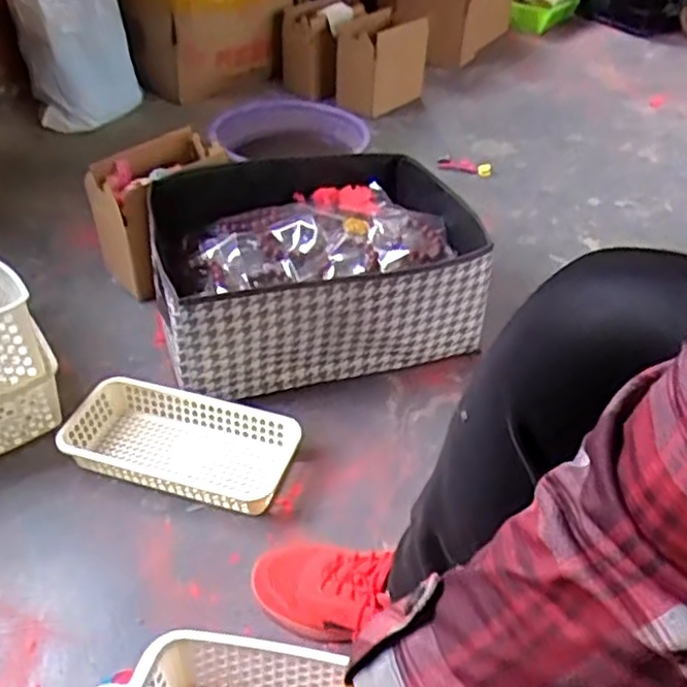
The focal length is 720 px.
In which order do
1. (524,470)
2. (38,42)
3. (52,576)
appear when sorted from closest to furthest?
(524,470), (52,576), (38,42)

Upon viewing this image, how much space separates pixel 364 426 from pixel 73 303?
1.645 feet

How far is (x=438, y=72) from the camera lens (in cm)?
184.3

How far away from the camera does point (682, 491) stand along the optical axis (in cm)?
26.5

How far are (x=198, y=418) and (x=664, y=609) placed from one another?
2.251 feet

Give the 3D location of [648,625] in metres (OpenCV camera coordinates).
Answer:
(0.129, 0.119, 0.301)

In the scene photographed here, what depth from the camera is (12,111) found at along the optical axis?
70.15 inches

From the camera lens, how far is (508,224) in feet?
4.449

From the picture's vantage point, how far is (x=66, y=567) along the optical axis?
30.18 inches

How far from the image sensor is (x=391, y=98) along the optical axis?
1708 millimetres

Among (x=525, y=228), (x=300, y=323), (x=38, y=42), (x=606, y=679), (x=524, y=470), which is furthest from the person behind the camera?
(x=38, y=42)

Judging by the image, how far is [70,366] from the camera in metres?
0.983

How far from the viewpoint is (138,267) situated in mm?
1085

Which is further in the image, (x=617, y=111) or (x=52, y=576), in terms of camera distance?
(x=617, y=111)

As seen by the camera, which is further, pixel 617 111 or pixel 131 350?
pixel 617 111

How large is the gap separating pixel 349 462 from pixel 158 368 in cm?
32.0

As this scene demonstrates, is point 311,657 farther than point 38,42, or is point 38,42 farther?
point 38,42

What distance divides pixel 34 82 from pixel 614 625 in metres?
1.846

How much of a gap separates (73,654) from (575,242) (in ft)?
3.435

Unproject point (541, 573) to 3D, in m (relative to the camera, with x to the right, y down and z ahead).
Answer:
(0.089, 0.104, 0.322)

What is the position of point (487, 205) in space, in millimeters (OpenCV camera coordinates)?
(278, -266, 1394)

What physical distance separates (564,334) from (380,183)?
776 millimetres

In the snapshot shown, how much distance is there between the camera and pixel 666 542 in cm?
28.1
